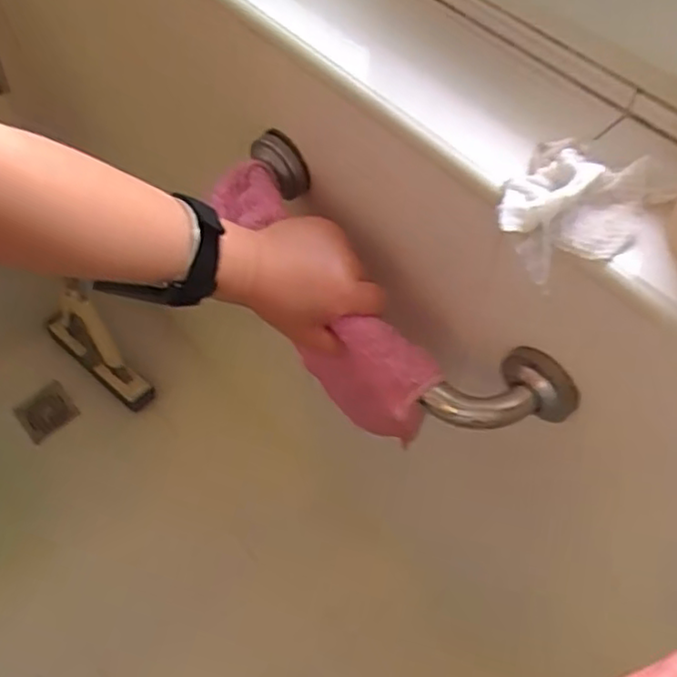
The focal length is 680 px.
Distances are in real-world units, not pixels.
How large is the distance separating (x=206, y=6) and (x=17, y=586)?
1187 mm

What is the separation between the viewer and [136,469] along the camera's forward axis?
146.0cm

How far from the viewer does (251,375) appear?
1.52 metres

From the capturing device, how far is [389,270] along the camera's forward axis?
0.56 m

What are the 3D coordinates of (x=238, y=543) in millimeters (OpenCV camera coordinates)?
(-213, 439, 1450)

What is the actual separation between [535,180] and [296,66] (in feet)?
0.64

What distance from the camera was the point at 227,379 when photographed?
4.995 ft

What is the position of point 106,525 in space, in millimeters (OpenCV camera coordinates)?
(-483, 388, 1406)

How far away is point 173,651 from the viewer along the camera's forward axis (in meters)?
1.31

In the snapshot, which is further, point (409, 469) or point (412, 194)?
point (409, 469)

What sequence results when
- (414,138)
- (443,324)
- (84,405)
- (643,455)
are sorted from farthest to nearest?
(84,405) → (643,455) → (443,324) → (414,138)

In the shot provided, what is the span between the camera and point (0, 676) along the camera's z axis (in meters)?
1.20

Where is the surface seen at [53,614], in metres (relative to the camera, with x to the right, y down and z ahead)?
(-0.545, 0.527, 1.294)

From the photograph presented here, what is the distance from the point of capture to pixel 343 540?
1.46 m

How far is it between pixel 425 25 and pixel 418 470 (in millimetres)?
1088

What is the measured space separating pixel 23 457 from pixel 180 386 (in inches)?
13.91

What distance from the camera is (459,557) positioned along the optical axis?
1.40 m

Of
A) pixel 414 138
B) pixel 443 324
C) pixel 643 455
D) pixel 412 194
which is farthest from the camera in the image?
pixel 643 455

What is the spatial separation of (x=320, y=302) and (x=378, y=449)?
1046 millimetres

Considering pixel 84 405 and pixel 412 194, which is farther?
pixel 84 405

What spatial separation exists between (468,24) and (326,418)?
1.09 metres

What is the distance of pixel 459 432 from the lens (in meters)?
1.44
